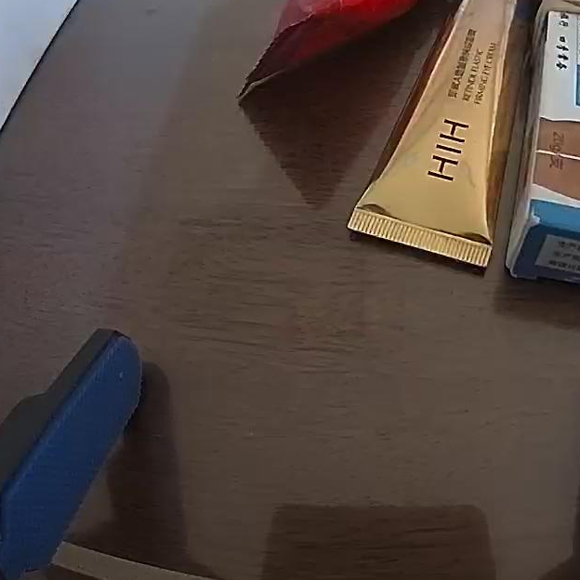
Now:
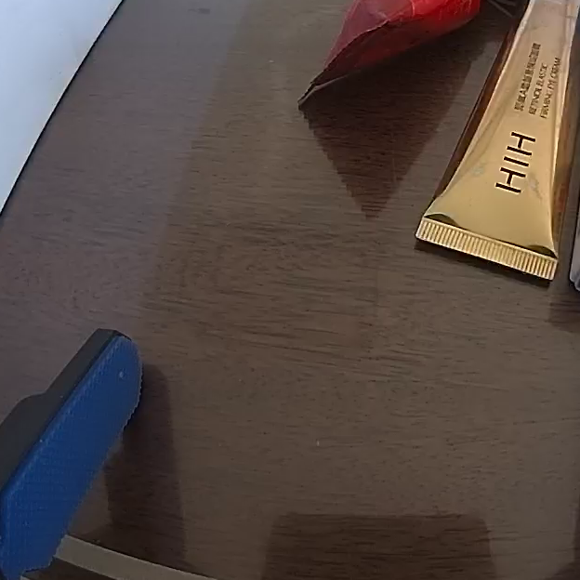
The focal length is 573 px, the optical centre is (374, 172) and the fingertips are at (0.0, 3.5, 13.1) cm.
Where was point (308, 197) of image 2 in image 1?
[246, 191]
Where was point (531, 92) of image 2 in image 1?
[465, 78]
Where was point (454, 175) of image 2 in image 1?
[387, 164]
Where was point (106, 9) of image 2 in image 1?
[58, 15]
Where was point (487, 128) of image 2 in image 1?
[420, 117]
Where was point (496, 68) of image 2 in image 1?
[433, 56]
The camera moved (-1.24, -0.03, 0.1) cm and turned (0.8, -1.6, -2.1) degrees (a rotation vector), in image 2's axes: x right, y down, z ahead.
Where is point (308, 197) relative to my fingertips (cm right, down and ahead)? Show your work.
Same point in image 1: (246, 191)
Lens distortion: small
Without the rotation = (246, 191) rotated by (-0.8, 1.6, 2.1) degrees = (262, 194)
Shift in x = 262 − 308 = -46 px
Pixels from centre = 262 − 374 = -112 px
Depth = (focal length × move right − pixels from centre × move ahead) ÷ shift = (573 × (-1.24) − (-112) × 0.1) ÷ (-46) = (-710.52 − (-11.2)) ÷ (-46) = -699.32 ÷ (-46) = 15.2 cm
Right of the camera = (x − centre x) × depth ÷ focal length = (308 − 374) × 15.2 ÷ 573 = -1.8 cm
Down from the camera = (y − centre y) × depth ÷ focal length = (197 − 172) × 15.2 ÷ 573 = 0.7 cm
From the fingertips = (right, down, depth) − fingertips = (-1.8, 0.7, 15.2) − (0.0, 3.5, 13.1) = (-1.8, -2.8, 2.1) cm
Would closing now pinch that exact spot? no
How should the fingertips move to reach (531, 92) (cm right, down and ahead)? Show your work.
Same point in image 1: (465, 78)
Lens distortion: too large to triangulate
Depth by eye ≈ 14.7 cm
Right of the camera = (x − centre x) × depth ÷ focal length = (531 − 374) × 14.7 ÷ 573 = 4.0 cm
Down from the camera = (y − centre y) × depth ÷ focal length = (92 − 172) × 14.7 ÷ 573 = -2.1 cm
From the fingertips = (right, down, depth) − fingertips = (4.0, -2.1, 14.7) − (0.0, 3.5, 13.1) = (4.0, -5.6, 1.6) cm
Would closing now pinch that exact spot? no
